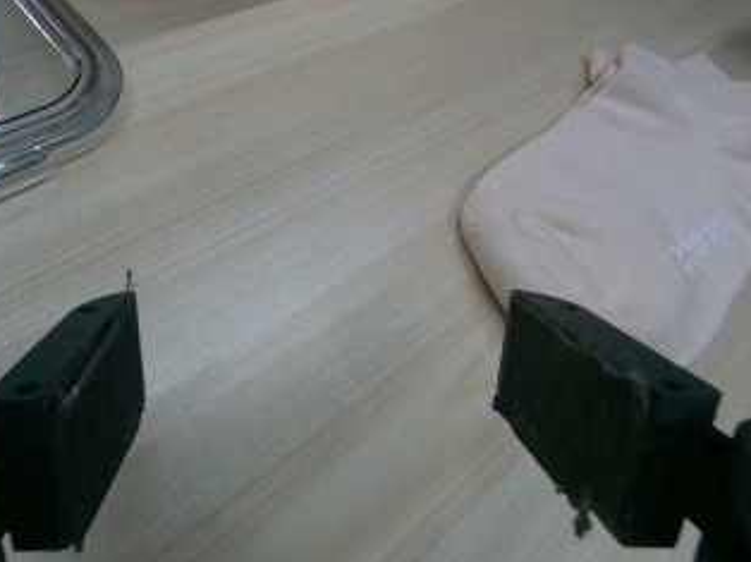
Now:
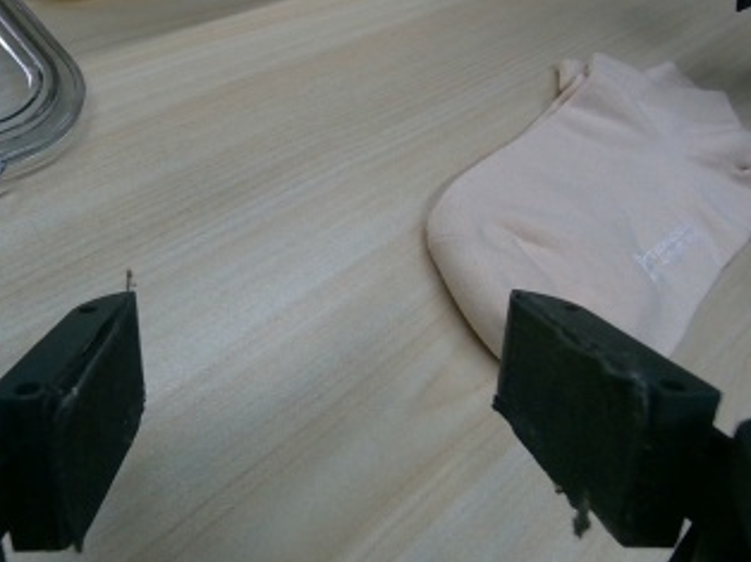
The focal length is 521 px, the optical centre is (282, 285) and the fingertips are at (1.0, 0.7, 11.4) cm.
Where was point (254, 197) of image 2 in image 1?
[291, 185]
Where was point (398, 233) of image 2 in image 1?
[433, 222]
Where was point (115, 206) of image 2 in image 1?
[156, 193]
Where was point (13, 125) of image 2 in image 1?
[52, 113]
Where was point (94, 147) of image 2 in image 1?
[133, 134]
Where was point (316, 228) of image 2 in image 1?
[352, 216]
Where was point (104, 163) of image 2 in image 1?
[143, 150]
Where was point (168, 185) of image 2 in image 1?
[206, 172]
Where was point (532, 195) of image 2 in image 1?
[566, 186]
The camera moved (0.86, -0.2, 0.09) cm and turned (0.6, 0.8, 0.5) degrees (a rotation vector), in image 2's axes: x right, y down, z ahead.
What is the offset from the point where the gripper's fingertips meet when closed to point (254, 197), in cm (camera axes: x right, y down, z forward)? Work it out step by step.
In image 1: (291, 185)
Lens distortion: small
With the camera's turn undone = (291, 185) rotated by (-0.6, -0.8, -0.5) degrees = (283, 191)
Shift in x = 283 - 254 = 29 px
Pixels from centre = 283 - 282 = 1 px
Depth = (focal length * move right - pixels from centre * move ahead) / shift = (521 * 0.86 - 1 * 0.09) / 29 = (448.06 - 0.09) / 29 = 447.97 / 29 = 15.4 cm
Right of the camera = (x - centre x) * depth / focal length = (254 - 282) * 15.4 / 521 = -0.8 cm
Down from the camera = (y - centre y) * depth / focal length = (197 - 285) * 15.4 / 521 = -2.6 cm
From the fingertips = (right, down, depth) - fingertips = (-0.8, -2.6, 15.4) - (1.0, 0.7, 11.4) = (-1.8, -3.3, 4.0) cm
Is that point where the fingertips would close? no
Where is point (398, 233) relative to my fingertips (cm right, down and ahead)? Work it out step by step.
In image 1: (433, 222)
Lens distortion: small
With the camera's turn undone = (433, 222) rotated by (-0.6, -0.8, -0.5) degrees = (424, 226)
Shift in x = 424 - 398 = 26 px
Pixels from centre = 424 - 282 = 142 px
Depth = (focal length * move right - pixels from centre * move ahead) / shift = (521 * 0.86 - 142 * 0.09) / 26 = (448.06 - 12.78) / 26 = 435.28 / 26 = 16.7 cm
Right of the camera = (x - centre x) * depth / focal length = (398 - 282) * 16.7 / 521 = 3.7 cm
Down from the camera = (y - centre y) * depth / focal length = (233 - 285) * 16.7 / 521 = -1.7 cm
From the fingertips = (right, down, depth) - fingertips = (3.7, -1.7, 16.7) - (1.0, 0.7, 11.4) = (2.7, -2.4, 5.3) cm
Is that point where the fingertips would close? no
